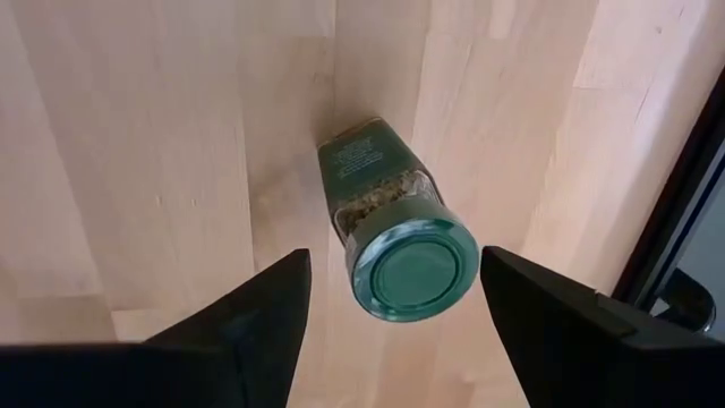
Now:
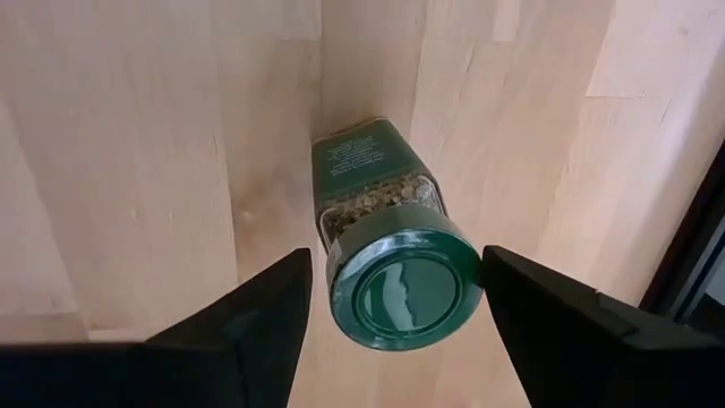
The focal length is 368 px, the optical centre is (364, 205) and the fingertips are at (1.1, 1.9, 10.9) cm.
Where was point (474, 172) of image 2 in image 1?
[470, 162]
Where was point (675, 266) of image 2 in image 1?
[652, 242]
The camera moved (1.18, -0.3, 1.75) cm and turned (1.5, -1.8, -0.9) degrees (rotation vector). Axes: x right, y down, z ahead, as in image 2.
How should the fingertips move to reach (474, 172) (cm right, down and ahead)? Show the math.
Match in image 1: (470, 162)
Lens distortion: small
With the camera's turn undone = (470, 162) rotated by (-1.5, 1.8, 0.9) degrees = (483, 173)
Shift in x = 483 − 474 = 9 px, too small to triangulate
Depth by eye ≈ 21.1 cm
Right of the camera = (x − centre x) × depth ÷ focal length = (474 − 364) × 21.1 ÷ 368 = 6.3 cm
Down from the camera = (y − centre y) × depth ÷ focal length = (172 − 205) × 21.1 ÷ 368 = -1.9 cm
Offset = (right, down, depth) − fingertips = (6.3, -1.9, 21.1) − (1.1, 1.9, 10.9) = (5.2, -3.8, 10.2) cm
Between the fingers? no
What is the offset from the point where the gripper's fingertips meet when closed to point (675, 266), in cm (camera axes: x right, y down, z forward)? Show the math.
Match in image 1: (652, 242)
Lens distortion: small
With the camera's turn undone = (652, 242) rotated by (-1.5, 1.8, 0.9) degrees = (671, 258)
Shift in y = 258 − 266 = -8 px, too small to triangulate
Depth by eye ≈ 26.1 cm
Right of the camera ≈ 22.4 cm
Down from the camera ≈ 4.4 cm
Offset = (right, down, depth) − fingertips = (22.4, 4.4, 26.1) − (1.1, 1.9, 10.9) = (21.3, 2.5, 15.2) cm
Between the fingers? no
